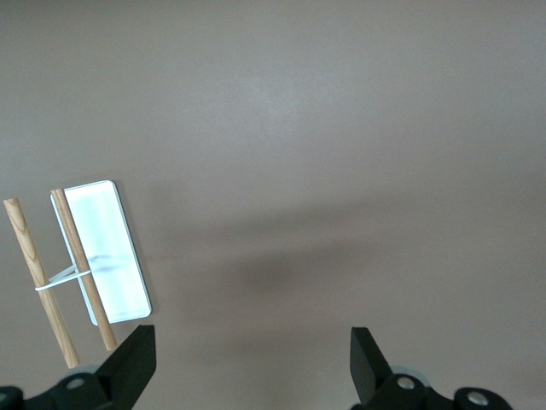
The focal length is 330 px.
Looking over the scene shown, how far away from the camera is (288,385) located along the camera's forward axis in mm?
596

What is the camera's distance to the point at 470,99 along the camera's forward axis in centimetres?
49.9

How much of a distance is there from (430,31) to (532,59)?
0.158 metres

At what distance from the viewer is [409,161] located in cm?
51.8

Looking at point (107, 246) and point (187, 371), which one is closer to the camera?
point (107, 246)

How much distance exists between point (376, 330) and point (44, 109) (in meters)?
0.653

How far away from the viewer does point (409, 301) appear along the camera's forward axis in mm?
562

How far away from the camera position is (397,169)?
520mm

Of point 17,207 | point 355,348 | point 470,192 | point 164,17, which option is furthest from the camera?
point 470,192

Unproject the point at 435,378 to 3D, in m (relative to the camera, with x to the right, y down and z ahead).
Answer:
(0.287, 0.305, 0.588)

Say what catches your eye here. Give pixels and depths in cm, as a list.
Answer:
- rack (102,256): 55.3 cm

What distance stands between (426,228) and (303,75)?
0.313 metres

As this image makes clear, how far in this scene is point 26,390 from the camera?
607 millimetres

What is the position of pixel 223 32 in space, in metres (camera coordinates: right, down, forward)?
(-0.077, -0.261, 0.488)

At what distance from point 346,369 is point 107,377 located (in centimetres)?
55.9

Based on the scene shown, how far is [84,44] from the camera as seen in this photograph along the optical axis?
49.4 centimetres

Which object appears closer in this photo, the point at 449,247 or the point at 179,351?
the point at 449,247

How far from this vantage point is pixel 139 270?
55.8 cm
